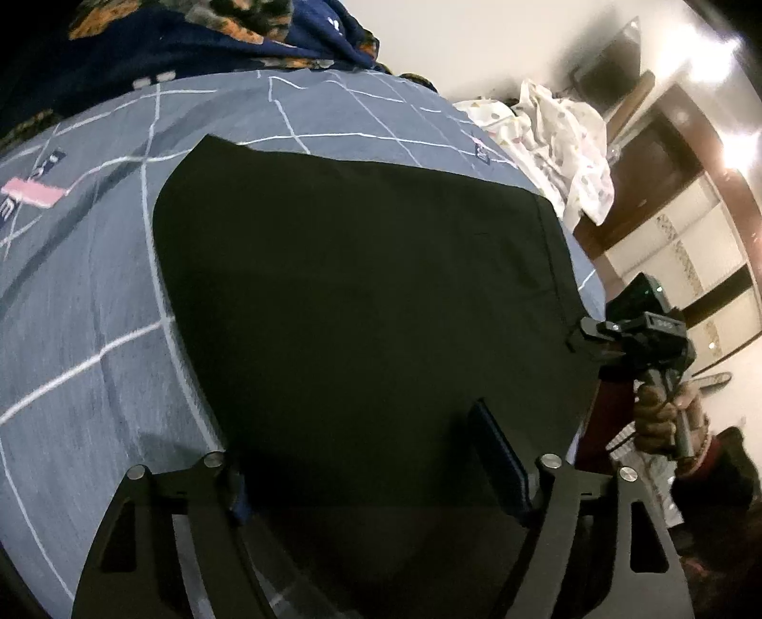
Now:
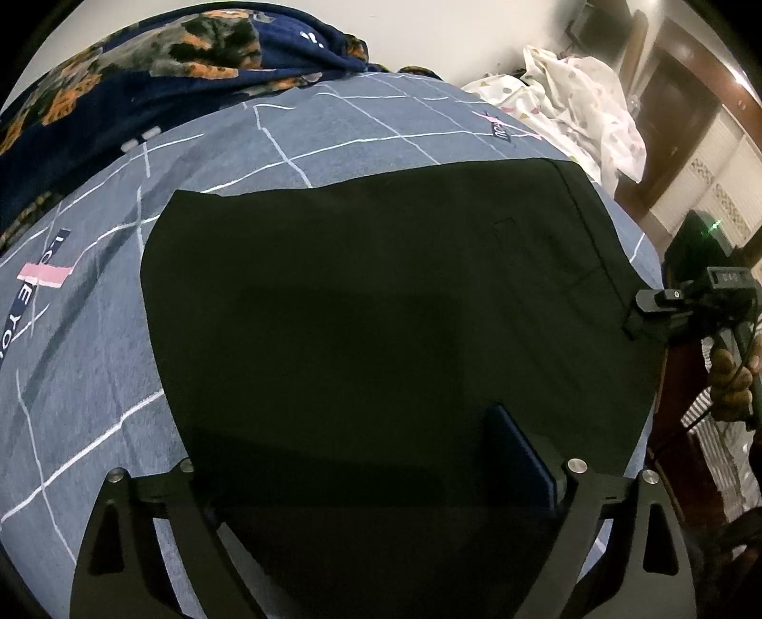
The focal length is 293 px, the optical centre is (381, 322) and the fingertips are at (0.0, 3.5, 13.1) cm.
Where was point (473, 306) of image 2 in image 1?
[444, 298]
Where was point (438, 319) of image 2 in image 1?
[417, 303]
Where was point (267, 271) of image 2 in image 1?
[283, 231]
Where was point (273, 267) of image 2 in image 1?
[289, 229]
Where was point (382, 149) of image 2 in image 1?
[379, 147]
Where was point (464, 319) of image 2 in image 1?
[437, 307]
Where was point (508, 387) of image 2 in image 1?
[473, 373]
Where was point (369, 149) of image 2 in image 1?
[368, 144]
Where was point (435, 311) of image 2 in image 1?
[416, 295]
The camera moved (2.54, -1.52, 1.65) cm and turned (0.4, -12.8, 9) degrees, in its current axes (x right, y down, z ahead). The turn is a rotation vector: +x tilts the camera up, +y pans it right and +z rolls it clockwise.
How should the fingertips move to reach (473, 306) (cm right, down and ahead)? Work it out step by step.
Same point in image 1: (444, 298)
Lens distortion: small
Without the rotation = (444, 298) rotated by (-0.4, 12.8, -9) degrees = (512, 283)
Disparity in x = 512 - 473 = 39 px
Pixels from centre = 512 - 381 = 131 px
Depth = (focal length × move right - pixels from centre × move ahead) / disparity = (293 × 2.54 - 131 × 1.65) / 39 = (744.22 - 216.15) / 39 = 528.07 / 39 = 13.5 cm
Right of the camera ≈ 4.4 cm
Down from the camera ≈ -0.8 cm
Offset = (right, down, depth) - fingertips = (4.4, -0.8, 13.5) - (0.0, 3.5, 13.1) = (4.4, -4.3, 0.4) cm
Is that point where the fingertips would close? no
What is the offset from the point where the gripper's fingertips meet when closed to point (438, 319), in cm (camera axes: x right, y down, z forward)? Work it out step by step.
Same point in image 1: (417, 303)
Lens distortion: small
Without the rotation = (417, 303) rotated by (-0.4, 12.8, -9) degrees = (483, 293)
Disparity in x = 483 - 438 = 45 px
Pixels from centre = 483 - 381 = 102 px
Depth = (focal length × move right - pixels from centre × move ahead) / disparity = (293 × 2.54 - 102 × 1.65) / 45 = (744.22 - 168.3) / 45 = 575.92 / 45 = 12.8 cm
Right of the camera = (x - centre x) × depth / focal length = (438 - 381) × 12.8 / 293 = 2.5 cm
Down from the camera = (y - centre y) × depth / focal length = (319 - 322) × 12.8 / 293 = -0.1 cm
Offset = (right, down, depth) - fingertips = (2.5, -0.1, 12.8) - (0.0, 3.5, 13.1) = (2.5, -3.6, -0.3) cm
Is that point where the fingertips would close? no
